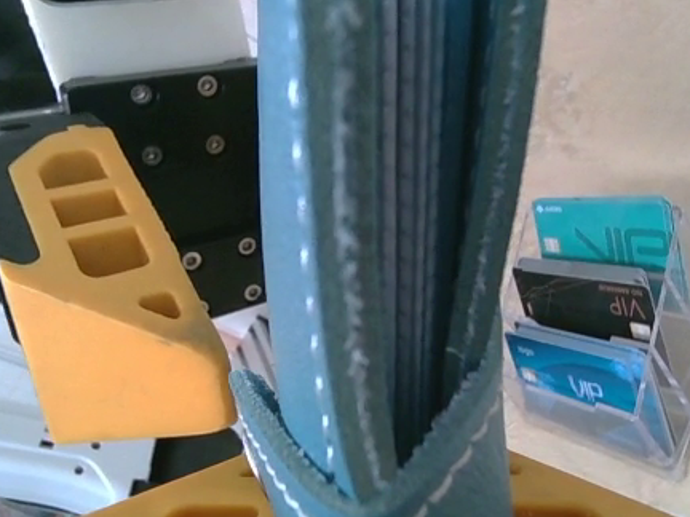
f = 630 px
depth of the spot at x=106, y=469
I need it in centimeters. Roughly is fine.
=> 43 cm.
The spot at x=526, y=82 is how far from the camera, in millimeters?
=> 51 mm.
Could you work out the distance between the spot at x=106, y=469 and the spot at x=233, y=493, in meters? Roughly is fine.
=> 0.40 m.
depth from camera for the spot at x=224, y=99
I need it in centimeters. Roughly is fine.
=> 16 cm.
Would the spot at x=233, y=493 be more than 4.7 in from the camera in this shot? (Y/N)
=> N.
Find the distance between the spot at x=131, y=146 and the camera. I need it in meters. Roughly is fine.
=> 0.15 m.
